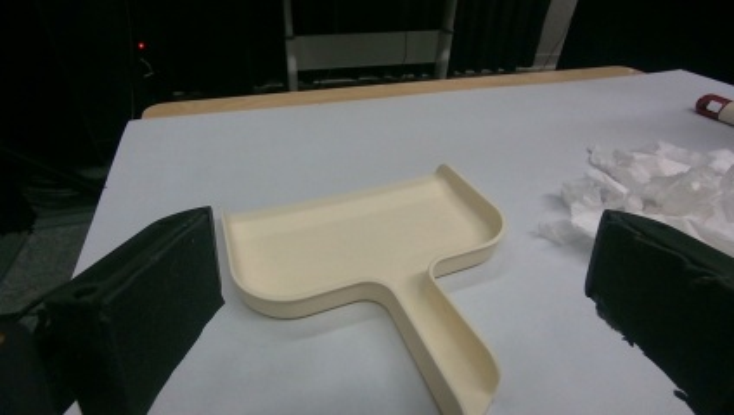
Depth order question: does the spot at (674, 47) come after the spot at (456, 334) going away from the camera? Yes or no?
yes

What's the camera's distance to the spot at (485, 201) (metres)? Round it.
0.27 m

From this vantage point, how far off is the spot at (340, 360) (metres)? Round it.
0.18 m

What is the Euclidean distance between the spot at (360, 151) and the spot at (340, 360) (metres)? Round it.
0.21 m

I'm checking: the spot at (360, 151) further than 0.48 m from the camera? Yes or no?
no

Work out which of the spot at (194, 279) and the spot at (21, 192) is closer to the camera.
the spot at (194, 279)

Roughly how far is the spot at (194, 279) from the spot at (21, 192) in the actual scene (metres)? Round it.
1.48 m

